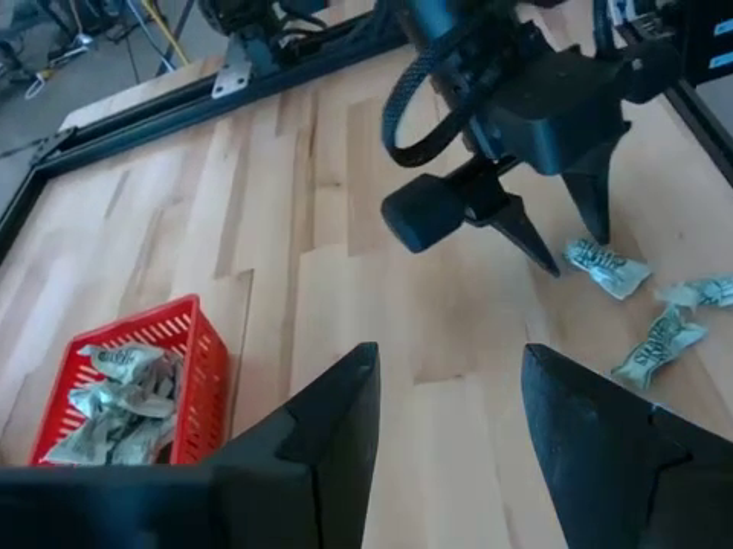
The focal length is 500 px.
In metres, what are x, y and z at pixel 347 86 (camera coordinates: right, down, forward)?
(-0.020, -0.211, 0.559)

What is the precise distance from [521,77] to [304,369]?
23.3 cm

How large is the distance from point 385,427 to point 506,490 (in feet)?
0.266

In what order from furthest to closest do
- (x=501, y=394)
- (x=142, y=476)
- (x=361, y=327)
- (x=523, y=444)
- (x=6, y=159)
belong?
(x=6, y=159), (x=361, y=327), (x=501, y=394), (x=523, y=444), (x=142, y=476)

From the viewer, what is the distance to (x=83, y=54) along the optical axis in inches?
148.65

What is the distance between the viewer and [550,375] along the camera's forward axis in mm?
86

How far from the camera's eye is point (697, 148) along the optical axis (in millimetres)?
330

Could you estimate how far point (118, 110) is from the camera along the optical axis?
726 millimetres

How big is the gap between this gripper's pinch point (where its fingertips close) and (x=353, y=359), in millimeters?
25

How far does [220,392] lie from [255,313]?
0.234 feet

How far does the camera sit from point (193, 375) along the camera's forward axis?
12.66 inches

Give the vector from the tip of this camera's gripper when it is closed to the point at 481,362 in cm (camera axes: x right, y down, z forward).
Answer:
(5.3, 3.5, 19.4)

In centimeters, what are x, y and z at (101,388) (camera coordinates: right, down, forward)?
(-17.0, 7.3, 33.0)

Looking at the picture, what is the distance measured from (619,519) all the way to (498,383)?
23.3 cm

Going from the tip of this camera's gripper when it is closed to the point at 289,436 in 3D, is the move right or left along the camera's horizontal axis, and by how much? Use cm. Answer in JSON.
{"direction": "left", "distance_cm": 2.9}

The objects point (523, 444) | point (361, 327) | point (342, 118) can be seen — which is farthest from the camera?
point (342, 118)

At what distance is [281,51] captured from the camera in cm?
60.2

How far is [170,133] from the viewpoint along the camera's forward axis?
652mm

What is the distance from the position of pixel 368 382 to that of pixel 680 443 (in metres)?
0.048

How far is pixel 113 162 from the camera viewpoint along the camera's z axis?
665mm

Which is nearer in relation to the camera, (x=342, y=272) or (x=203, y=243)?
(x=342, y=272)

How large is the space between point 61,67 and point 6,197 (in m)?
1.449

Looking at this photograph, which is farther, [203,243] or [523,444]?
[203,243]

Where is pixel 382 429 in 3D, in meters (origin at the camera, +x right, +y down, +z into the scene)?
(0.010, 0.095, 0.303)

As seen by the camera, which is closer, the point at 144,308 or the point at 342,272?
the point at 342,272

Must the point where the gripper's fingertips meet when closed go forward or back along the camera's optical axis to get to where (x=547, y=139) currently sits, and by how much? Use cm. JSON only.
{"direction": "forward", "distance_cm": 10.4}

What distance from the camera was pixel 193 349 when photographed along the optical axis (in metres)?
0.328
